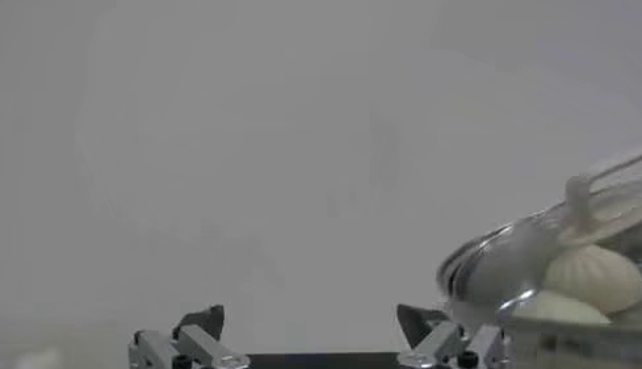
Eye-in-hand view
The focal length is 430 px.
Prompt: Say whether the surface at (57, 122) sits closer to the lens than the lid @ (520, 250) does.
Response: No

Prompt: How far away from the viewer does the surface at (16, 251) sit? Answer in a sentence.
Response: The depth is 60 cm.

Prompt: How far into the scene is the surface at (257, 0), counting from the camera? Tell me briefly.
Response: Roughly 61 cm.

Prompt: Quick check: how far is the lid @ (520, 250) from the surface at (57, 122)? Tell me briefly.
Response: Somewhere around 62 cm.

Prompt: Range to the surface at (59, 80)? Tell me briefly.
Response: 60 cm.

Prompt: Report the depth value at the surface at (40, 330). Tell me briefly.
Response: Depth: 60 cm.

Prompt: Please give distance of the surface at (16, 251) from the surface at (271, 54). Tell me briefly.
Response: roughly 47 cm

